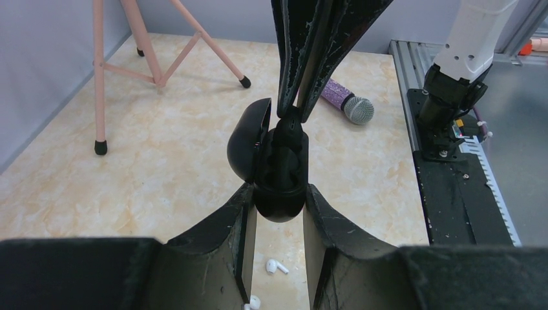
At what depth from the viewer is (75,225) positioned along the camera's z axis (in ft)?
1.360

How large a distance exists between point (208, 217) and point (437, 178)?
0.482 m

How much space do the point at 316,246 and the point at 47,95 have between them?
719 millimetres

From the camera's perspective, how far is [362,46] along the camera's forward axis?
0.782m

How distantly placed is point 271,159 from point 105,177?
449mm

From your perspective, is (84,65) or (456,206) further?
(84,65)

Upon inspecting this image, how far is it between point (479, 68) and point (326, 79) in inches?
16.07

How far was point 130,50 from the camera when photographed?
2.346 feet

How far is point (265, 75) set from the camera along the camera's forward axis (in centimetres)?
65.4

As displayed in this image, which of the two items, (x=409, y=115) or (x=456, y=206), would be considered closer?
(x=456, y=206)

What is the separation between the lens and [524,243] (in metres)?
0.405

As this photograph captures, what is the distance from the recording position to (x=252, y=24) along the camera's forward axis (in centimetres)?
75.7

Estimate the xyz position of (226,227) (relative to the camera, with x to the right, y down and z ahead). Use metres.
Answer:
(-0.016, 0.022, 0.087)

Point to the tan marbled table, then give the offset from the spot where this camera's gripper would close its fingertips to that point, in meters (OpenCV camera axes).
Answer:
[129, 181], offset (-0.250, 0.025, 0.316)

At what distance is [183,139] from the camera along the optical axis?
526mm

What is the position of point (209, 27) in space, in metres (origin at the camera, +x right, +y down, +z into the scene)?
(-0.195, -0.359, 0.780)

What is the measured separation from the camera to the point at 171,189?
0.457 meters

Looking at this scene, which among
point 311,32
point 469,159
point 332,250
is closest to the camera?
point 332,250
